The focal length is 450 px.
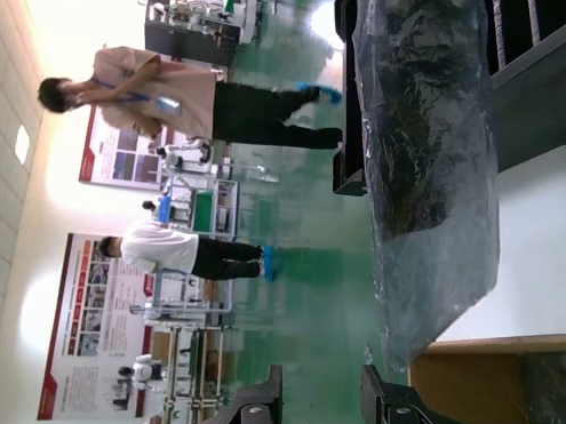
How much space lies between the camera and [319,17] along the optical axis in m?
3.819

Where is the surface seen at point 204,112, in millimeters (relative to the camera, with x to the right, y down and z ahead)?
(-449, -570, 2607)

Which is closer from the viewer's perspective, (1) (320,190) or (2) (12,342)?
(1) (320,190)

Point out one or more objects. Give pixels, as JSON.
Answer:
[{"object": "packaging", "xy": [430, 162]}]

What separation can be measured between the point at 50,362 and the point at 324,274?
180.32 inches

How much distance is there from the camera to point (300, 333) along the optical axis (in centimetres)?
335.6

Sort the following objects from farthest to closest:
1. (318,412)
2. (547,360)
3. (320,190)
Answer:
(320,190) > (318,412) > (547,360)

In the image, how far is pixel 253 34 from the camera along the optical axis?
6192 mm

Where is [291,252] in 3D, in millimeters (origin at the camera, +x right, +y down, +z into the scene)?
(72, 340, 3813)

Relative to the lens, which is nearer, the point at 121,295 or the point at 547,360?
the point at 547,360

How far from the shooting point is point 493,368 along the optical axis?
436 millimetres

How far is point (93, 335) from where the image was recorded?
236.33 inches

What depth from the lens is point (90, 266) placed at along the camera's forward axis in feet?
20.201

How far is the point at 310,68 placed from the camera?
3902 mm

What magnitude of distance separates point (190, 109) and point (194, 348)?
3897mm

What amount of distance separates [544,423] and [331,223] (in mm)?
2599

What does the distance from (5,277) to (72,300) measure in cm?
91.2

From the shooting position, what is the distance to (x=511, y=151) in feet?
1.575
